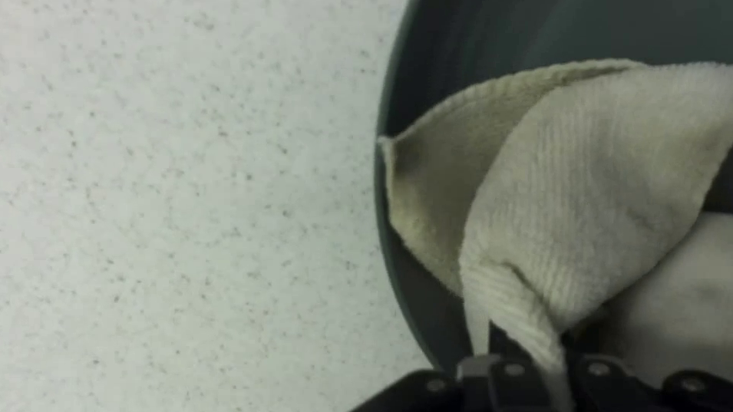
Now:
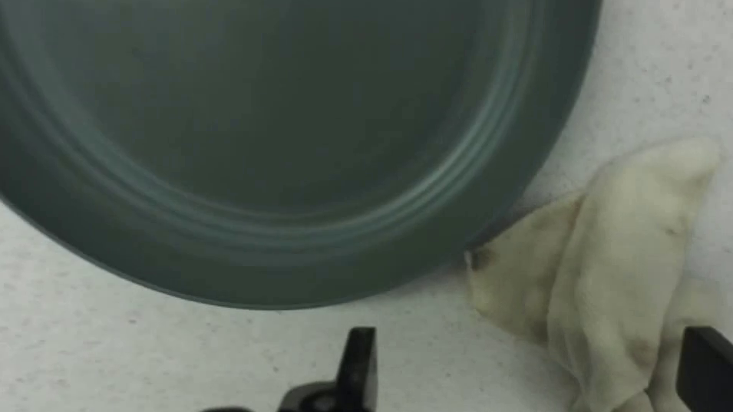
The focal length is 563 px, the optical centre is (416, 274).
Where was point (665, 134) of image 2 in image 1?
out of view
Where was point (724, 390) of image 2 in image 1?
on the gripper
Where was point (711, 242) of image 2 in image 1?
out of view
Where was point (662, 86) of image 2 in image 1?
out of view
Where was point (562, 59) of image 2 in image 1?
out of view
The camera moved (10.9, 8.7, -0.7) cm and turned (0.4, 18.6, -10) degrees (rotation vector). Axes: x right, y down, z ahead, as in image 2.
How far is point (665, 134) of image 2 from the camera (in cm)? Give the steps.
Same point in image 1: out of view, so can't triangulate
Estimated depth ≈ 28.2 cm
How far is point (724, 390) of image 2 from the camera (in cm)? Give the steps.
Same point in image 1: it moves with the camera, so can't triangulate
Estimated depth ≈ 13.6 cm
